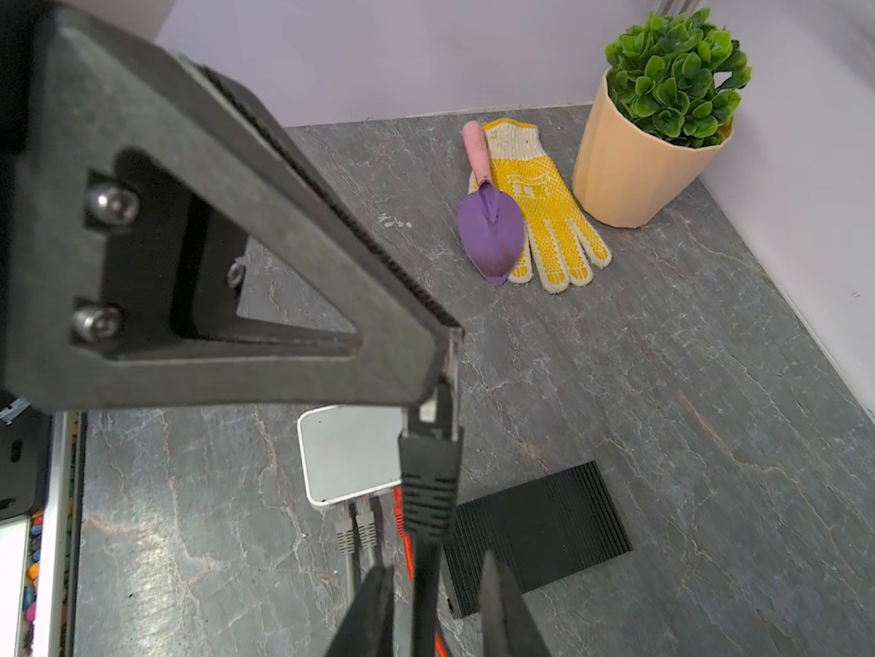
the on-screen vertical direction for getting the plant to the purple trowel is down
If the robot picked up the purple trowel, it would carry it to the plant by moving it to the right in the frame.
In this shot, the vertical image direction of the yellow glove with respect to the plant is down.
